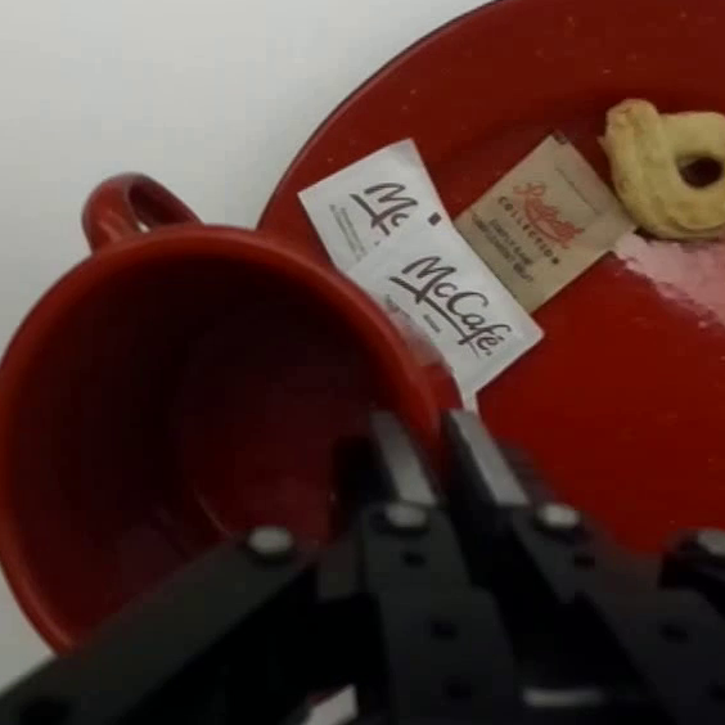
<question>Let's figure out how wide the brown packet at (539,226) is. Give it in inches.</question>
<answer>1.8 inches</answer>
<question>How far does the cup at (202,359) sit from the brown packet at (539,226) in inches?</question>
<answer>5.6 inches</answer>
